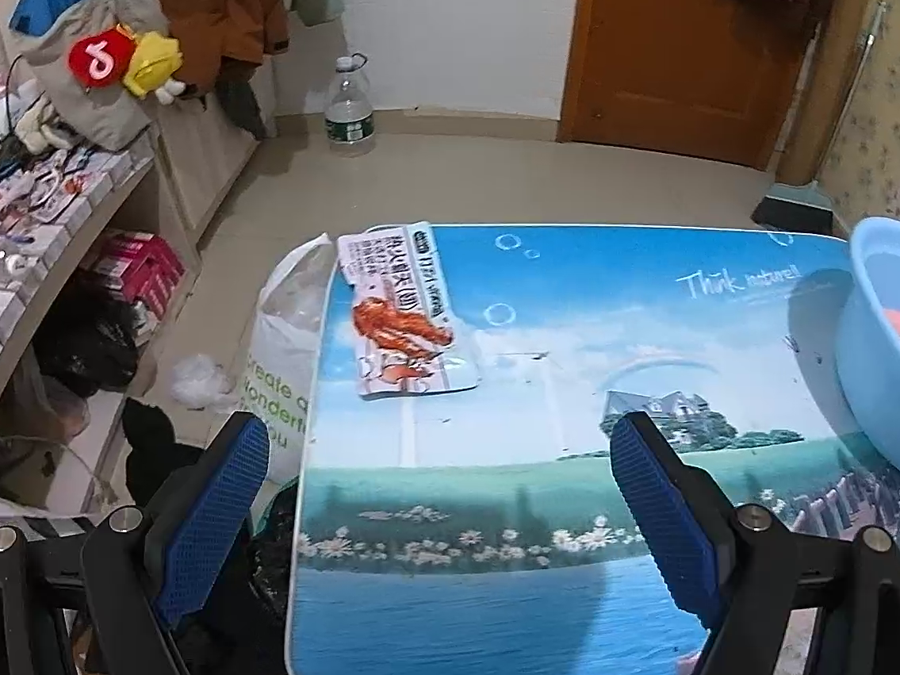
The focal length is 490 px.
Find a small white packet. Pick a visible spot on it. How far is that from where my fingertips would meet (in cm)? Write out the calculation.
Where the fingertips would meet: pixel (437, 410), depth ≈ 13.1 cm
Small white packet: pixel (411, 349), depth ≈ 29.6 cm
Forward = object depth - fingertip depth = 29.6 - 13.1 = 16.5 cm
Right of the fingertips ≈ -1.6 cm
Down from the fingertips ≈ 0.6 cm
Distance = sqrt(forward^2 + right^2 + down^2) = sqrt(16.5^2 + (-1.6)^2 + 0.6^2) = 16.6 cm
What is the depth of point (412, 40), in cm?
141.3
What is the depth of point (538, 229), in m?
0.407
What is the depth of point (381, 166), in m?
1.490
